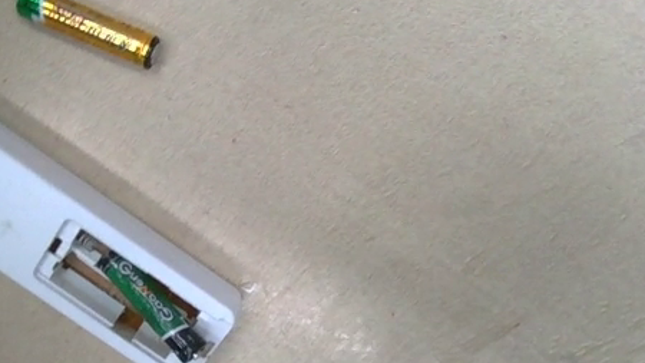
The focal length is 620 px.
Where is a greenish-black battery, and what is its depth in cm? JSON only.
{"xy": [139, 287], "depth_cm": 19.3}
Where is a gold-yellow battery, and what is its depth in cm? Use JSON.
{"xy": [63, 15], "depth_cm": 18.1}
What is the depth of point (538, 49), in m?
0.181
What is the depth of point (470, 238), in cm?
20.0
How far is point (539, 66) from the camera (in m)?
0.182
